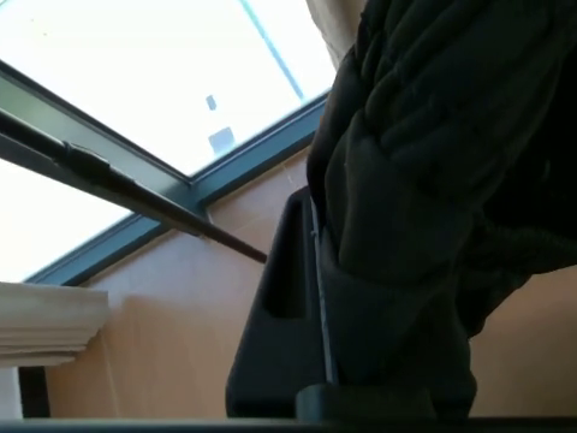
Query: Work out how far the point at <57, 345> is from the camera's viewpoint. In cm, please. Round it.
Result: Roughly 122 cm from the viewpoint.
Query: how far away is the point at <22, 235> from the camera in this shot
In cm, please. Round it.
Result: 119 cm, roughly.
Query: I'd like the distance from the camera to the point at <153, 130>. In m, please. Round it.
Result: Estimated at 1.08 m.
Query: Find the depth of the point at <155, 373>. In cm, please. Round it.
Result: Close to 123 cm.
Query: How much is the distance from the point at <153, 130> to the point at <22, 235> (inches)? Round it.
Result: Roughly 21 in.
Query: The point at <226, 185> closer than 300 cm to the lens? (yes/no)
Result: yes
